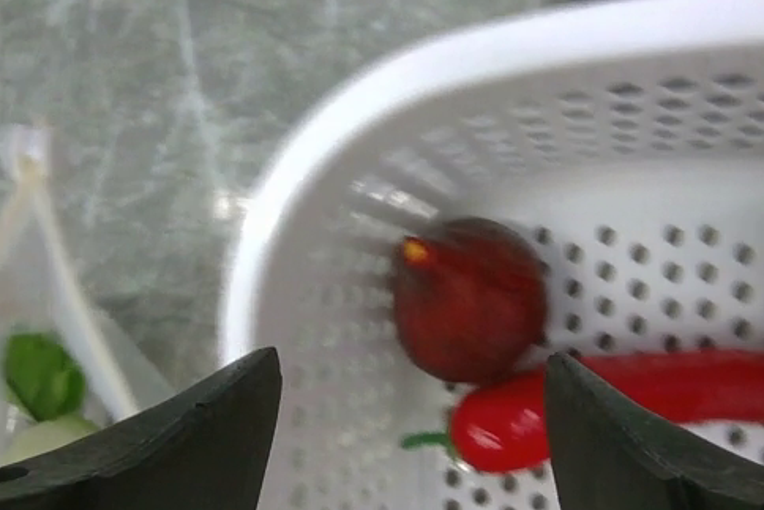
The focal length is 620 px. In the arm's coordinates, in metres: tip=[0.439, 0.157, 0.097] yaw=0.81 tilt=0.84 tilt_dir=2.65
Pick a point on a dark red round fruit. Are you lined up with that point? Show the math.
Dark red round fruit: at (468, 278)
Going straight down, the gripper lands at: (444, 346)
Gap right in the picture: about 0.009 m
Gap up in the picture: about 0.020 m
Picture right, in the arm's axes = (cos(yaw), sin(yaw)) = (cos(0.81), sin(0.81)) = (0.689, 0.724)
Picture up, in the arm's axes = (-sin(yaw), cos(yaw)) = (-0.724, 0.689)
Move = gap right * picture right + gap up * picture up = 0.009 * (0.689, 0.724) + 0.020 * (-0.724, 0.689) = (-0.008, 0.020) m
New position = tip + move = (0.439, 0.157) + (-0.008, 0.020) = (0.431, 0.177) m
Distance to move = sqrt((-0.008)^2 + 0.020^2) = 0.022 m
Lined up (within 0.02 m)? 0.022 >= 0.02, so no
